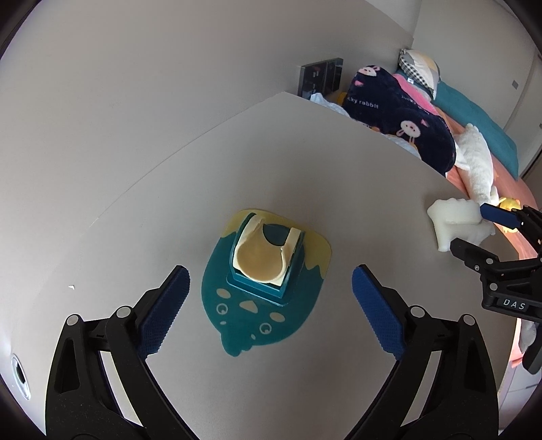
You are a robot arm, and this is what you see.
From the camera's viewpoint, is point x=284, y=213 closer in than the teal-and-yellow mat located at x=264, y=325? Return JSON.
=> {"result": false}
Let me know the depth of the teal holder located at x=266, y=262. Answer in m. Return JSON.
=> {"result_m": 0.099}
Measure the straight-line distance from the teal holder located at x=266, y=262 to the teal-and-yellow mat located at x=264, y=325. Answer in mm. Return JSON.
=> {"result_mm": 52}
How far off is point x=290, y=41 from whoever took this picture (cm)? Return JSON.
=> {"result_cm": 22.4}
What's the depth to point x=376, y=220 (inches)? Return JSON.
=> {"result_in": 6.6}
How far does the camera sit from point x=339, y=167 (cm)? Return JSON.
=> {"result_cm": 20.0}
